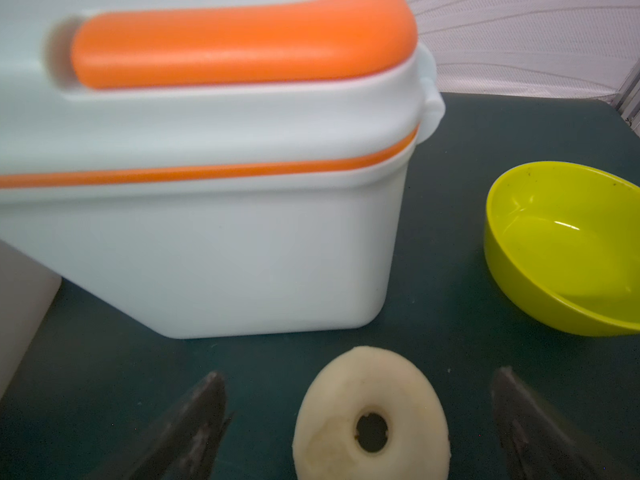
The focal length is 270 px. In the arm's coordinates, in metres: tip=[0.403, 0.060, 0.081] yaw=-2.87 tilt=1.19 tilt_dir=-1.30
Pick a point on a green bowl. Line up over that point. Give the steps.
Green bowl: pixel (598, 249)
Spot straight below the gripper: (353, 418)
Error right in the picture ≈ 0.184 m
Error up in the picture ≈ 0.105 m
Picture right, in the arm's axes = (cos(yaw), sin(yaw)) = (cos(-2.87), sin(-2.87)) = (-0.963, -0.268)
Picture up, in the arm's axes = (-sin(yaw), cos(yaw)) = (0.268, -0.963)
Move = error right · picture right + error up · picture up = 0.184 · (-0.963, -0.268) + 0.105 · (0.268, -0.963) = (-0.149, -0.150) m
New position = tip + move = (0.403, 0.060) + (-0.149, -0.150) = (0.254, -0.090) m
Length of the move = √((-0.149)² + (-0.150)²) = 0.211 m
Lined up already (within 0.02 m)? 0.211 ≥ 0.02, so no
